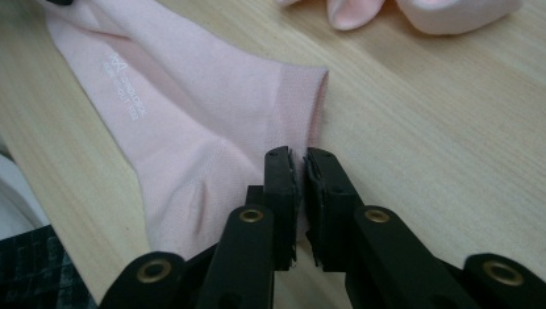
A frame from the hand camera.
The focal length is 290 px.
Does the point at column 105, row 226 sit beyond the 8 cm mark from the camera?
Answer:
Yes
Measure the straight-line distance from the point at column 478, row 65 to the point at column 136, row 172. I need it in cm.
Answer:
It's about 15.8 cm.
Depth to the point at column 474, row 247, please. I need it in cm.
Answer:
Around 10.1 cm.
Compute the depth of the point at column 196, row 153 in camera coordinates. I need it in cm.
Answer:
Somewhere near 10.2 cm.
